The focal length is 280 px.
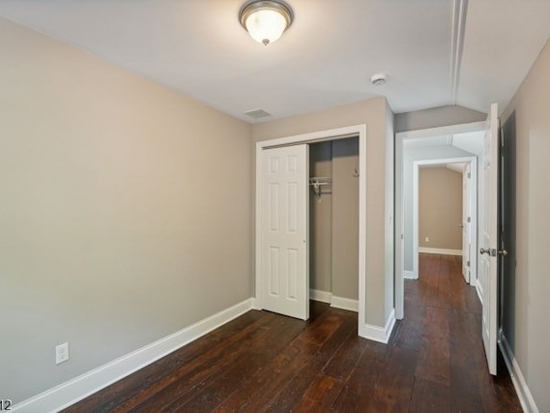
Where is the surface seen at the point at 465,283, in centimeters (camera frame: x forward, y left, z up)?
(466, -316, -128)

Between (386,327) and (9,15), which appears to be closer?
(9,15)

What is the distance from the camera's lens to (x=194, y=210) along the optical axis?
280 cm

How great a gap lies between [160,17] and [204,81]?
0.83 meters

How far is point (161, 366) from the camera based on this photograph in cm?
230

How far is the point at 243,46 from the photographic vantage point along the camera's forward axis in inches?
73.1

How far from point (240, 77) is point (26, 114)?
1490mm

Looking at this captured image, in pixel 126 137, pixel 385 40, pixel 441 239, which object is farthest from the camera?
pixel 441 239

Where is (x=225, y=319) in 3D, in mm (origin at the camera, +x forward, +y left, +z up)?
(3161, 571, -1302)

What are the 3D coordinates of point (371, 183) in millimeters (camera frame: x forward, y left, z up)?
(2784, -964, 233)

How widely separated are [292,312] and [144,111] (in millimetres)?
2679

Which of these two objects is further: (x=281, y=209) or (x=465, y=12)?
(x=281, y=209)

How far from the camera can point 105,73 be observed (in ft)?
6.68

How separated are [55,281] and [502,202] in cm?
367

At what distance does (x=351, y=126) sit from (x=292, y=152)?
0.76 m

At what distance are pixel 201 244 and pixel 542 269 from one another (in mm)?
2637

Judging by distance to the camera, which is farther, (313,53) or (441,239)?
(441,239)

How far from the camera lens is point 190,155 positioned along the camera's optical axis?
9.03ft

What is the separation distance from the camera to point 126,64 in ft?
6.84

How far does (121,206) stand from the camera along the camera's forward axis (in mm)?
2153

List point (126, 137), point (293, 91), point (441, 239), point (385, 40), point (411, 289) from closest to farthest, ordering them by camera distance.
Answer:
point (385, 40)
point (126, 137)
point (293, 91)
point (411, 289)
point (441, 239)

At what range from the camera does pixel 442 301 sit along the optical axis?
3.87 meters

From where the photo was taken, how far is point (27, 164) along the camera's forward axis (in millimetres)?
1652
